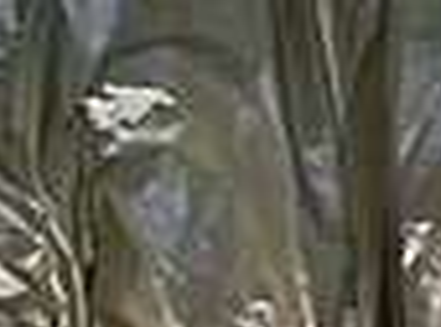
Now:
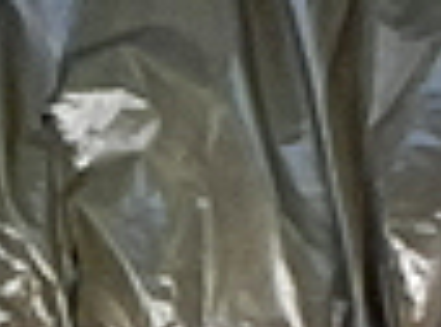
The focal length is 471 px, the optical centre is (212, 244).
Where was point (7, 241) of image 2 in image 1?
[31, 215]
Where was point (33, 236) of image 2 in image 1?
[55, 211]
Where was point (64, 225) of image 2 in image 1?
[88, 206]
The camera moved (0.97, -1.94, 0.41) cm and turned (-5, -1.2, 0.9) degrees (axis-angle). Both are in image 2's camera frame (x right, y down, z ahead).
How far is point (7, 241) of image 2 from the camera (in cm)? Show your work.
In image 1: (31, 215)
Lens distortion: small
With the camera's turn undone = (31, 215) rotated by (5, 1.2, -0.9) degrees = (40, 177)
Disparity in y = 177 - 241 = -64 px
Pixels from centre = 177 - 244 = -67 px
Depth = (focal length × move down - pixels from centre × move ahead) / disparity = (471 × (-1.94) - (-67) × 0.41) / (-64) = (-913.74 - (-27.47)) / (-64) = -886.27 / (-64) = 13.8 cm
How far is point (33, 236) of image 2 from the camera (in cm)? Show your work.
In image 1: (55, 211)
Lens distortion: small
With the camera's turn undone = (55, 211) rotated by (5, 1.2, -0.9) degrees = (64, 172)
Disparity in y = 172 - 236 = -64 px
Pixels from centre = 172 - 244 = -72 px
Depth = (focal length × move down - pixels from centre × move ahead) / disparity = (471 × (-1.94) - (-72) × 0.41) / (-64) = (-913.74 - (-29.52)) / (-64) = -884.22 / (-64) = 13.8 cm
